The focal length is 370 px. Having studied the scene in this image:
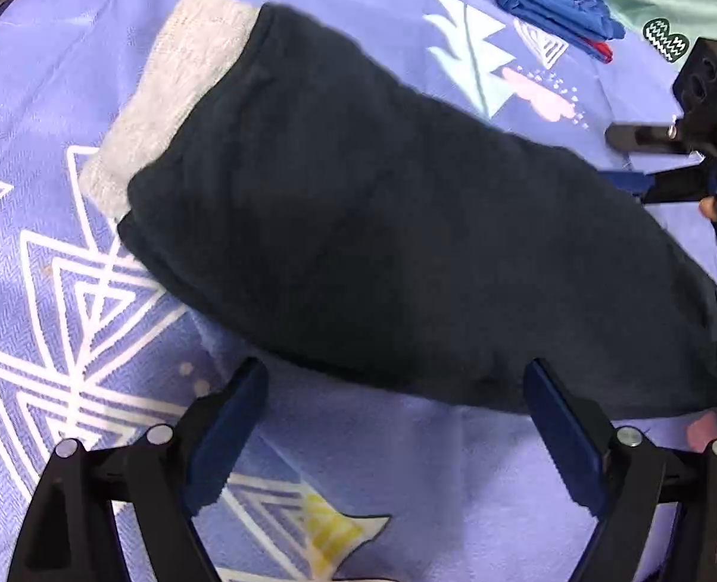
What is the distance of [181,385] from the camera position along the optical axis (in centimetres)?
11.1

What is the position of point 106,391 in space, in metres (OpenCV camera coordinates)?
(-0.085, 0.035, 0.098)

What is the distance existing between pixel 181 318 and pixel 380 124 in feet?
0.358

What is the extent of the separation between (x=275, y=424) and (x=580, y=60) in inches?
18.41

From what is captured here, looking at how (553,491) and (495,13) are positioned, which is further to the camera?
(495,13)

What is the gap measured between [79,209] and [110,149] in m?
0.035

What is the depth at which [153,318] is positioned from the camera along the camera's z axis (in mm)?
119

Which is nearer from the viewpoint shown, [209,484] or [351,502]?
[209,484]

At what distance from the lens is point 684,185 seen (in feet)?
0.621

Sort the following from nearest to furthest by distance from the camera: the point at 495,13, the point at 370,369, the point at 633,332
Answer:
the point at 370,369, the point at 633,332, the point at 495,13

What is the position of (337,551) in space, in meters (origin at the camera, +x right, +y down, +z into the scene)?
(-0.009, 0.087, 0.100)

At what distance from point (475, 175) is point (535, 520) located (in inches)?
6.25

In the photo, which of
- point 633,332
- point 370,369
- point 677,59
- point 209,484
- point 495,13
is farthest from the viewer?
point 677,59

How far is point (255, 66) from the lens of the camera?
11.2 centimetres

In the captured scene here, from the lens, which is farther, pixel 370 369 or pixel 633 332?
pixel 633 332

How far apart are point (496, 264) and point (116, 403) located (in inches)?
6.17

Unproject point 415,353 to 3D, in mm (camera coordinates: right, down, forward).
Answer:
(20, 22, 127)

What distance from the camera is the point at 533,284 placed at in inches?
6.08

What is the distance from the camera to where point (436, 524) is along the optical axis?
105 millimetres

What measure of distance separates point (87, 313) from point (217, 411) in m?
0.070

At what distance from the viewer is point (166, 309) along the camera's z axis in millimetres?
122

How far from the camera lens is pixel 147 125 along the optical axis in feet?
0.332

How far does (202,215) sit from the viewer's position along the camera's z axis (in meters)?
0.103
